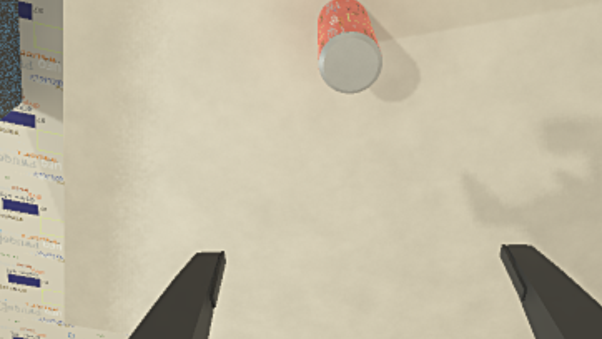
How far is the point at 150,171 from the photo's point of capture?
0.643 metres

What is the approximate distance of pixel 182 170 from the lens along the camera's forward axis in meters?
0.641

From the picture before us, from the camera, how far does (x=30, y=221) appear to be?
4.937 feet

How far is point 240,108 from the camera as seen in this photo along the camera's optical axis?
0.598 meters

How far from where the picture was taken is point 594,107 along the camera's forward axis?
1.927 feet

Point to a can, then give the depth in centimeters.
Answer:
[348,47], 42.4 centimeters

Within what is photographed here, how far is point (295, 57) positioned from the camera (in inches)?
22.31

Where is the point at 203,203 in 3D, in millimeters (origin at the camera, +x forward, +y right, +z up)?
(665, -123, -43)

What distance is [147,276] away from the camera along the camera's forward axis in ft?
2.389

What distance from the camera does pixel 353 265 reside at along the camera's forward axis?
711mm
